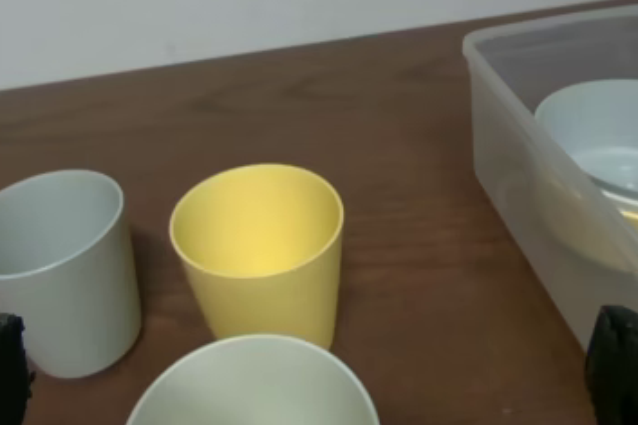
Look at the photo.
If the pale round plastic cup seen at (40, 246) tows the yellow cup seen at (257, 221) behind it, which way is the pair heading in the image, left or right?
left
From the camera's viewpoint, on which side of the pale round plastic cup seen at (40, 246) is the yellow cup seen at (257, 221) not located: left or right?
left
